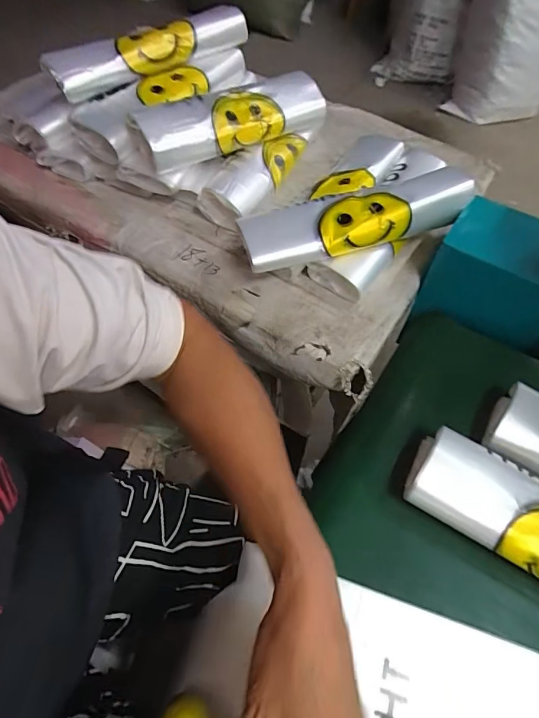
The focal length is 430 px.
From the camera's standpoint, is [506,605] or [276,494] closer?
[276,494]

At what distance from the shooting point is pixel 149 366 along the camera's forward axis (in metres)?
0.314

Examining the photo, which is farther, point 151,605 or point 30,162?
point 30,162

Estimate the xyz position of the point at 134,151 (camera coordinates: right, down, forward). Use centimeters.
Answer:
(-19.4, -29.8, 62.0)

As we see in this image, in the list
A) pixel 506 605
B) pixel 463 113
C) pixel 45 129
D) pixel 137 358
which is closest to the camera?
pixel 137 358

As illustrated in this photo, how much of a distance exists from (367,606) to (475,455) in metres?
0.178

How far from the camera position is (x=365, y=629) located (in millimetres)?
379

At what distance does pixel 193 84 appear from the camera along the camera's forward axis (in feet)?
2.268

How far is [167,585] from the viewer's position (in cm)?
49.4

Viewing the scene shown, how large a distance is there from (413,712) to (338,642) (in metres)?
0.210

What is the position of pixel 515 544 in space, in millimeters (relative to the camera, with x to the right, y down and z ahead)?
(222, 168, 390)

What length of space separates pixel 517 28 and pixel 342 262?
1609 mm

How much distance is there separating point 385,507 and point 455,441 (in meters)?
0.098

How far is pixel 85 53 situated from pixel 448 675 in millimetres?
849

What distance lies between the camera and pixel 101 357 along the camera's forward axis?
27.5cm

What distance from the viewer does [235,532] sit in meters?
0.535

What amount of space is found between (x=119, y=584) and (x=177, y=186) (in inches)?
20.66

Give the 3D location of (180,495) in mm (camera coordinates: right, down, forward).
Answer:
(-111, 171, 539)

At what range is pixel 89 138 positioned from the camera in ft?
2.001

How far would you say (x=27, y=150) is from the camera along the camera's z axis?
70.8cm

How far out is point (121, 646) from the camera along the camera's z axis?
0.553 m

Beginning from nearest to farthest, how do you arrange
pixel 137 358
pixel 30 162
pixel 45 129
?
pixel 137 358, pixel 45 129, pixel 30 162

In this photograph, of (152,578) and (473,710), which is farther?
(152,578)
